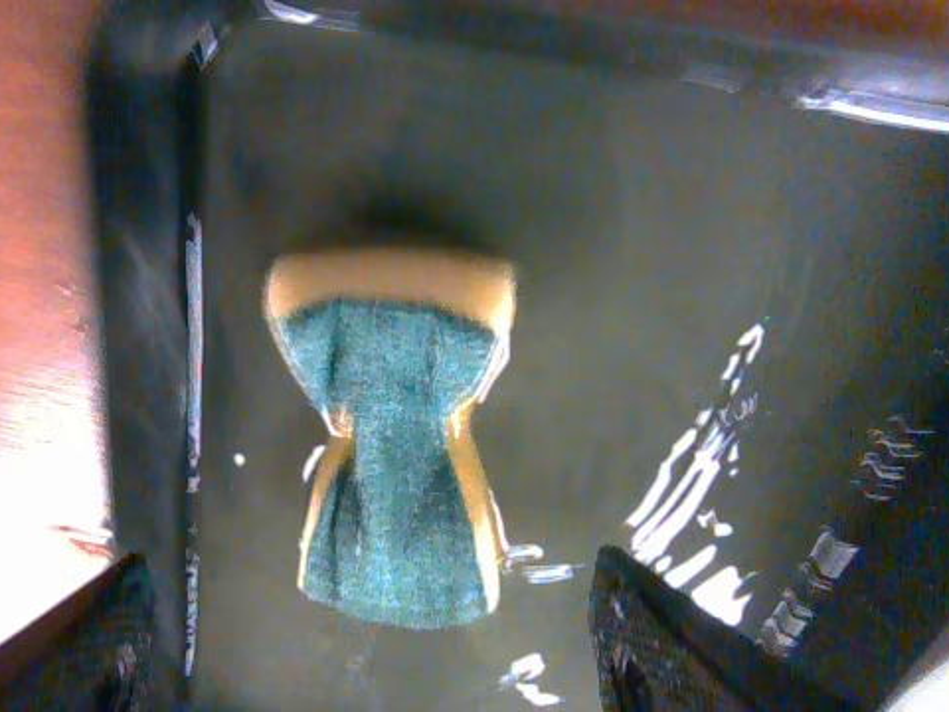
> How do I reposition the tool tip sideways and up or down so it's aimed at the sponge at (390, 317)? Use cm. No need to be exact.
right: 0 and up: 2
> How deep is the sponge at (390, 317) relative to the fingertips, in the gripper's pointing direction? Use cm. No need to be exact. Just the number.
6
